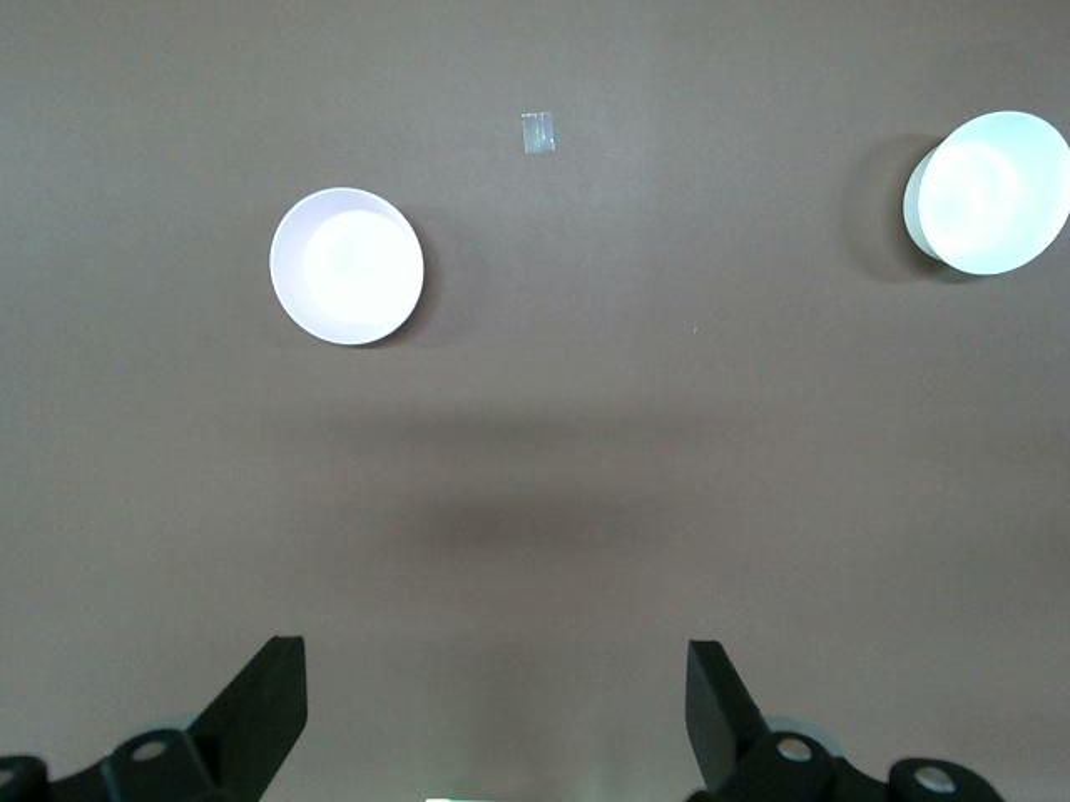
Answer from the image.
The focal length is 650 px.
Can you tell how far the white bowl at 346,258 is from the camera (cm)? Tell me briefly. The white bowl at 346,258 sits 54 cm from the camera.
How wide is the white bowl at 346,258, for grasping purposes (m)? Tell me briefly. The width of the white bowl at 346,258 is 0.12 m.
